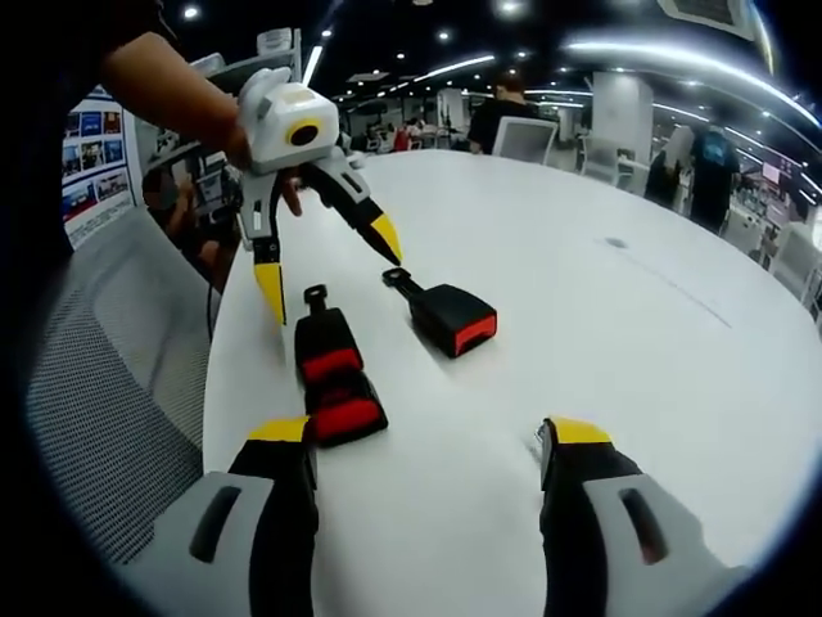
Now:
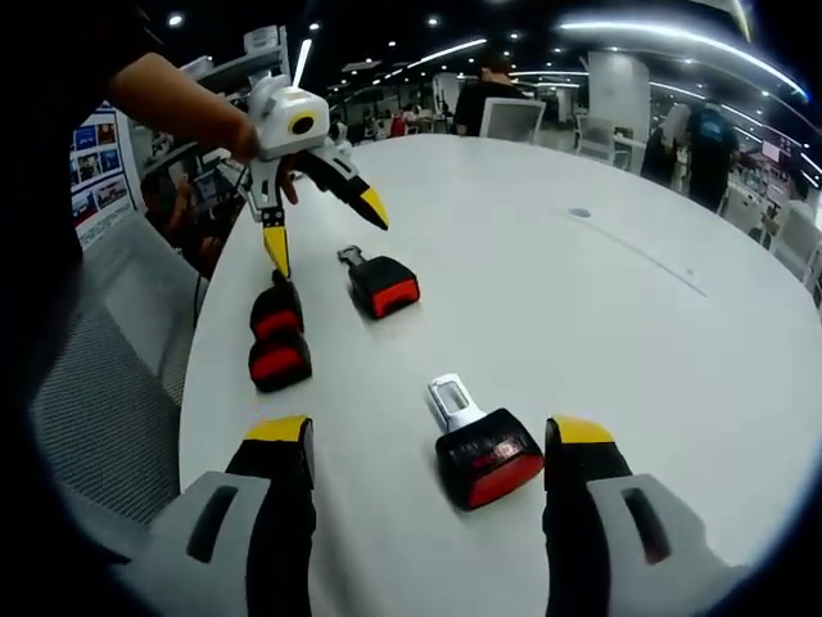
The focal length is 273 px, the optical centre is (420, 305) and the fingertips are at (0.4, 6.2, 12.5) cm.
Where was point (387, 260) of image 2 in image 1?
[453, 289]
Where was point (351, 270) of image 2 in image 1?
[409, 298]
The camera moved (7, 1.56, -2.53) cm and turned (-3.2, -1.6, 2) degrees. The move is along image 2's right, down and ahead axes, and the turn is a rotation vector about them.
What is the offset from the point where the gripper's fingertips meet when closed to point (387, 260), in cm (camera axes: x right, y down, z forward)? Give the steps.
Match in image 1: (453, 289)
Lens distortion: small
Without the rotation = (453, 289) rotated by (3.2, 1.6, -2) degrees = (460, 272)
Disparity in x = 460 - 387 = 73 px
Pixels from centre = 460 - 420 = 40 px
Depth = (focal length * move right - pixels from centre * move ahead) / disparity = (273 * 7 - 40 * (-2.53)) / 73 = (1911 - (-101.2)) / 73 = 2012.2 / 73 = 27.6 cm
Right of the camera = (x - centre x) * depth / focal length = (387 - 420) * 27.6 / 273 = -3.3 cm
Down from the camera = (y - centre y) * depth / focal length = (260 - 305) * 27.6 / 273 = -4.5 cm
From the fingertips = (right, down, depth) - fingertips = (-3.3, -4.5, 27.6) - (0.4, 6.2, 12.5) = (-3.7, -10.7, 15.1) cm
Between the fingers? no
